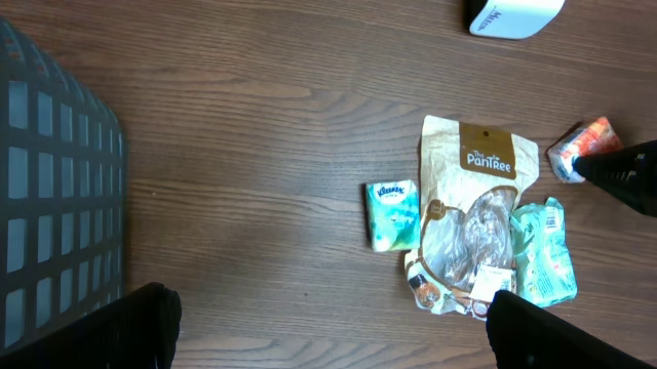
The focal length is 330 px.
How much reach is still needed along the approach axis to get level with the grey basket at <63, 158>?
11.8 cm.
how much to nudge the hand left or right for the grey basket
16.4 cm left.
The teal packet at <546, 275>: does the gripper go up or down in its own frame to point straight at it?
Down.
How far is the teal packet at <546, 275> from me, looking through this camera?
39.0 cm.
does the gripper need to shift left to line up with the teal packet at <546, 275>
No.
